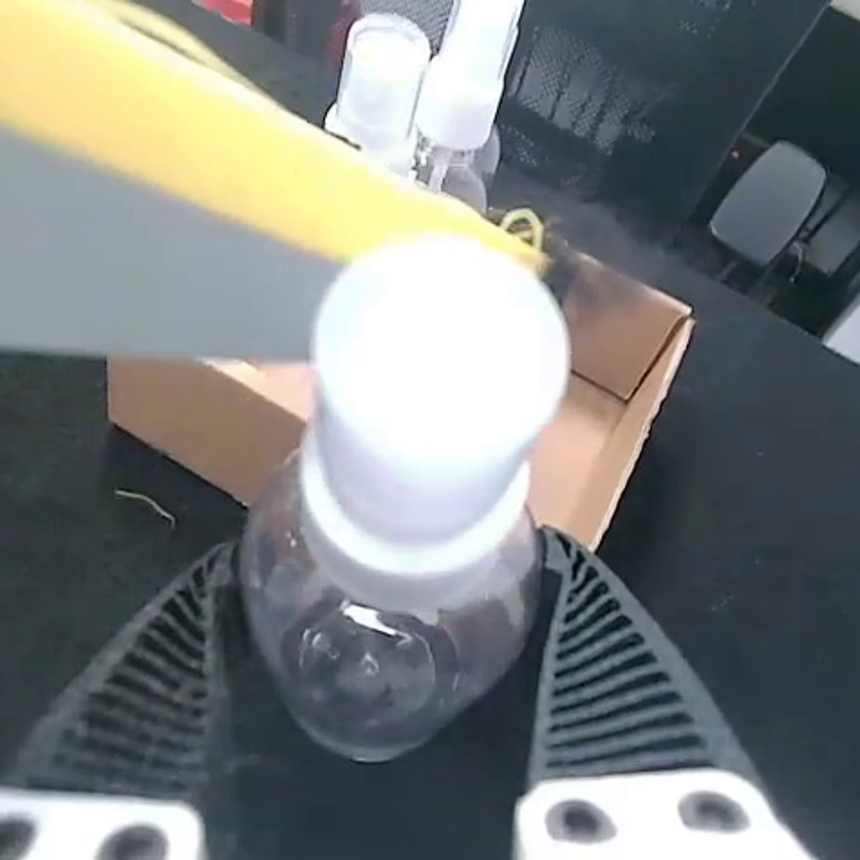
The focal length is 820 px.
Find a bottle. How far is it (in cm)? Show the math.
Position in the image: (389, 47)
Edge pixels: (340, 87), (417, 98)
Apparent size = √((417 - 340)² + (98 - 87)²) = 78 px
Physical size ≈ 1.8 cm
Distance from the camera = focal length · physical size / apparent size = 820 · 1.8 / 78 = 18.9 cm
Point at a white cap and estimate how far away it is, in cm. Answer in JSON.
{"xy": [441, 335], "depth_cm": 7.2}
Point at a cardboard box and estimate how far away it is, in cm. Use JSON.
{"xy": [224, 418], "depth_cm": 24.1}
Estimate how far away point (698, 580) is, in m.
0.286
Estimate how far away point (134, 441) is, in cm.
26.5
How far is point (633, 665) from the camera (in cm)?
9.7
